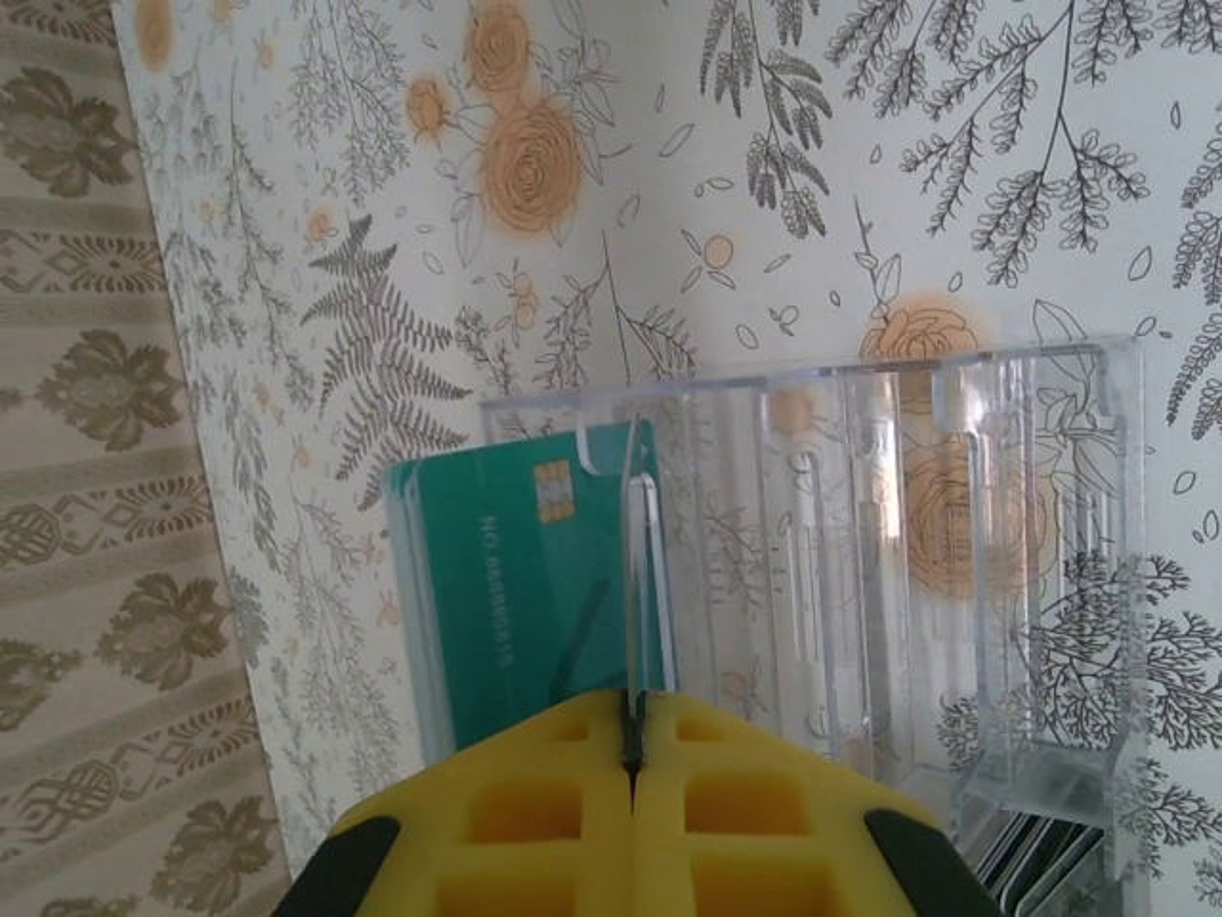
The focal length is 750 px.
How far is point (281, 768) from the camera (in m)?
0.42
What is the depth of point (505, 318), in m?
0.27
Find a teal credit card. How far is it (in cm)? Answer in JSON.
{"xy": [516, 583], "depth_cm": 13.2}
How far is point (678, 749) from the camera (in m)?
0.07
